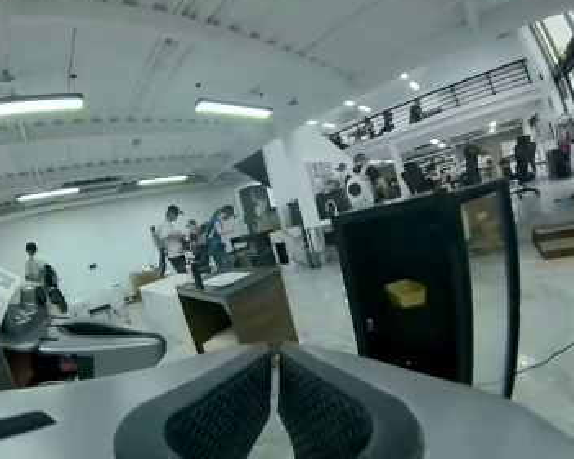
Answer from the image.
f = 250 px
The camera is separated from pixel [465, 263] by 0.62 m.
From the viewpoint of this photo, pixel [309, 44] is 2.40 m away.
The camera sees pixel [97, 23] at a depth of 1.10 m.
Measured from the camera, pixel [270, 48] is 2.21 m away.
